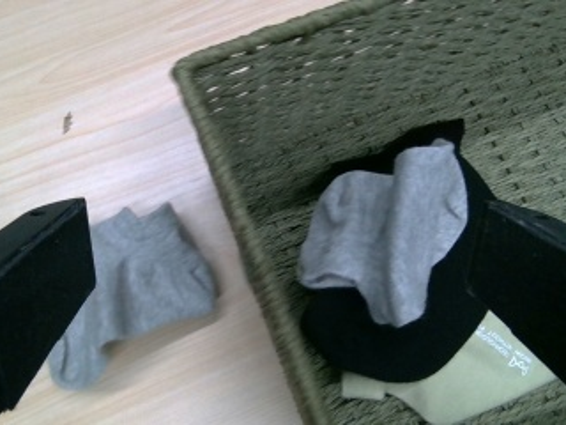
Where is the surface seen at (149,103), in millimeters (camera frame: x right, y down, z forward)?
(-96, -78, 268)

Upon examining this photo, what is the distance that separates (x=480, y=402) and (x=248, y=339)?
0.14 m

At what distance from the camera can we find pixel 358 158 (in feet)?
0.86

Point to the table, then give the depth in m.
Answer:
(13,80), 0.265 m

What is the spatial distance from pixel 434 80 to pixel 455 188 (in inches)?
3.36

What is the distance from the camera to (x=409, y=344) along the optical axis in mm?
210

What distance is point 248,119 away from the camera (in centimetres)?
20.4

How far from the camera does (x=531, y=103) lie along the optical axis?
0.28 meters

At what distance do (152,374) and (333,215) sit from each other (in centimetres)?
14.7

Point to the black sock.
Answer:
(393, 333)

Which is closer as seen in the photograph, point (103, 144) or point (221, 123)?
point (221, 123)

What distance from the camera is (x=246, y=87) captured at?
0.574 ft

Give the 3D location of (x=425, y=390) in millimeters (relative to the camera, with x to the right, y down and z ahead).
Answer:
(81, 101, 224)

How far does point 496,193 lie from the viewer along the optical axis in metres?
0.26

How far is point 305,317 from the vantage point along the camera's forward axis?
0.20 meters

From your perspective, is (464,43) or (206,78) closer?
(206,78)

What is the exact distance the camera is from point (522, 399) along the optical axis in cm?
22.9

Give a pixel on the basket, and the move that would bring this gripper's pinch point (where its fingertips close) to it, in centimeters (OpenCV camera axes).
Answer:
[234,186], offset (-1.9, -1.1, 2.4)

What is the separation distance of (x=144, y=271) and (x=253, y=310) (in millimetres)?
72
